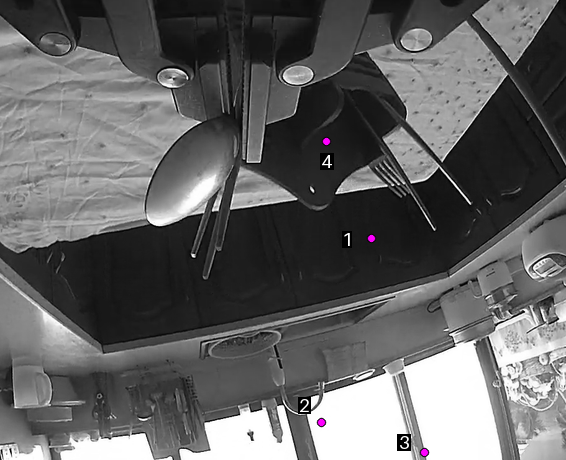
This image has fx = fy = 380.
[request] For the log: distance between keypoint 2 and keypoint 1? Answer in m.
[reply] 1.07 metres.
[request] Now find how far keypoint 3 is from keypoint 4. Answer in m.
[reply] 2.24 metres.
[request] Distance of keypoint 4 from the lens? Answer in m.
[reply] 0.32 metres.
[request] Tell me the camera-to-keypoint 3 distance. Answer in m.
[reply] 1.88 metres.
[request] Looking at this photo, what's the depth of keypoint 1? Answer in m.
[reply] 1.56 metres.
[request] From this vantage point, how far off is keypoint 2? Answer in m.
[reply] 1.89 metres.
